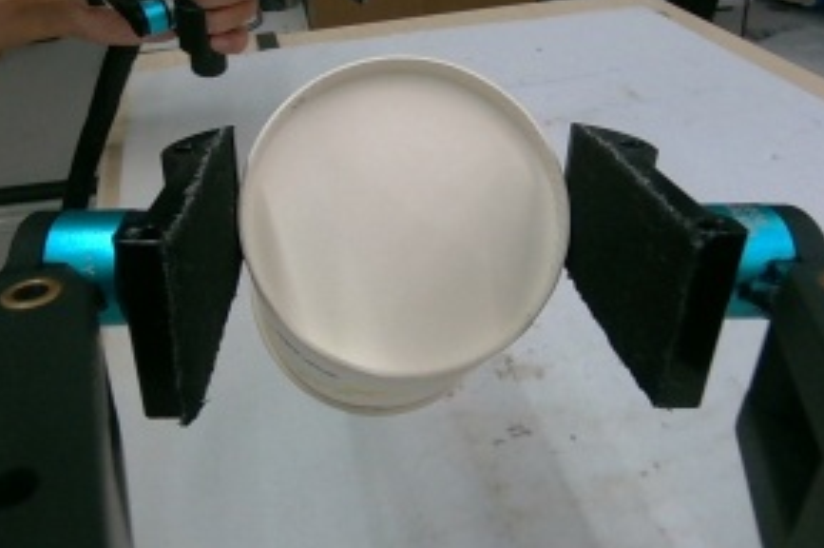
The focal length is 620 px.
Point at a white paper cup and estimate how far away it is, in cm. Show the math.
Position in the image: (406, 192)
Edges: (245, 259), (565, 204)
Span in the image = √((565 − 245)² + (259 − 204)²) = 325 px
Physical span ≈ 5.2 cm
Distance = focal length × physical span ÷ span in the image = 620 × 5.2 ÷ 325 = 9.9 cm
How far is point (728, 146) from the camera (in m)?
0.41
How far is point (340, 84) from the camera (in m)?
0.11
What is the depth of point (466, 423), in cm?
24.9
